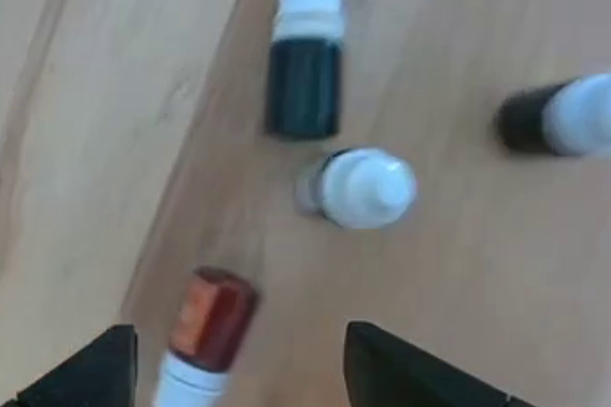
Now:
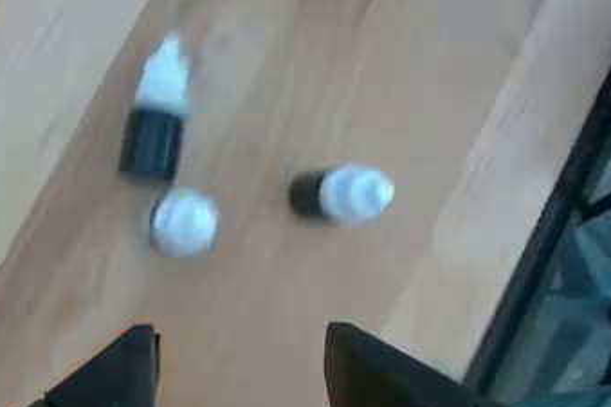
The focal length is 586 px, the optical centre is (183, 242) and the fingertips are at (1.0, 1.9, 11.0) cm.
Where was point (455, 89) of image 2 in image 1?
out of view
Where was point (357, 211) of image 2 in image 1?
out of view
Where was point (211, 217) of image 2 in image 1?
[403, 177]
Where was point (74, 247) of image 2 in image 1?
[222, 230]
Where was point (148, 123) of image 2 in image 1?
[299, 59]
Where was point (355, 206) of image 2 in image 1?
out of view
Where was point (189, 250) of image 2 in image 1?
[377, 220]
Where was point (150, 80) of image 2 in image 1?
[291, 2]
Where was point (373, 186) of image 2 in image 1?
out of view
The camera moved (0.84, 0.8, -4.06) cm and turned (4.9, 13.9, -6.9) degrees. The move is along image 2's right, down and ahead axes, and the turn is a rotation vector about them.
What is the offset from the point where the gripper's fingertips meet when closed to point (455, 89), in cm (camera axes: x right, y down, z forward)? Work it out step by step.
Same point in image 1: out of view, so can't triangulate
Depth ≈ 23.3 cm
Right of the camera = (x − centre x) × depth / focal length = (455 − 183) × 23.3 / 586 = 10.8 cm
Down from the camera = (y − centre y) × depth / focal length = (89 − 242) × 23.3 / 586 = -6.1 cm
Offset = (right, down, depth) − fingertips = (10.8, -6.1, 23.3) − (1.0, 1.9, 11.0) = (9.8, -8.0, 12.3) cm
Between the fingers? no
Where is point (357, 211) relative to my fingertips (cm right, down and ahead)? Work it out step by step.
Same point in image 1: out of view, so can't triangulate
Depth ≈ 18.4 cm
Right of the camera = (x − centre x) × depth / focal length = (357 − 183) × 18.4 / 586 = 5.5 cm
Down from the camera = (y − centre y) × depth / focal length = (211 − 242) × 18.4 / 586 = -1.0 cm
Offset = (right, down, depth) − fingertips = (5.5, -1.0, 18.4) − (1.0, 1.9, 11.0) = (4.5, -2.9, 7.4) cm
Between the fingers? no
